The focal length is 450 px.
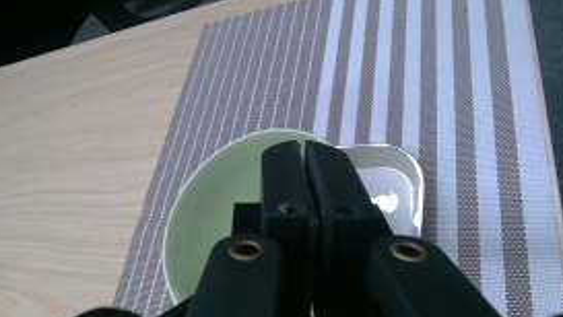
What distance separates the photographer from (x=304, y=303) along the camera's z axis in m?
0.082

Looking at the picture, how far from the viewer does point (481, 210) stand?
0.869ft

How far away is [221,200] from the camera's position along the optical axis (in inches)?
11.38

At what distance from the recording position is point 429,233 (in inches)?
10.66

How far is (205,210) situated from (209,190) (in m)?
0.013

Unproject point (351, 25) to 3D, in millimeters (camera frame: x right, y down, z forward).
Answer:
(60, -114, 385)

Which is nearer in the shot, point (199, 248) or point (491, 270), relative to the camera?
point (491, 270)

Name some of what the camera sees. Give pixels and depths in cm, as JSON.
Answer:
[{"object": "bowl", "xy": [217, 206], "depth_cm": 28.9}]

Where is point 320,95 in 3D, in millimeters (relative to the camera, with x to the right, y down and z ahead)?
(31, -51, 361)

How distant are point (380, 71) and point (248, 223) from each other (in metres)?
0.282

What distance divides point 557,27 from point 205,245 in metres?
0.996

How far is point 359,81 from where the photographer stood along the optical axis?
35.1 centimetres

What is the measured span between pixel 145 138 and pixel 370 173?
0.766ft

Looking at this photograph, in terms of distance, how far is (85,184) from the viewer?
1.444 ft

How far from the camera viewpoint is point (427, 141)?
0.301 m

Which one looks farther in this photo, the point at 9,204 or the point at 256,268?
the point at 9,204

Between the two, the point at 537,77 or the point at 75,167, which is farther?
the point at 75,167

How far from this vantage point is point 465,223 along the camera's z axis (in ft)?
0.872
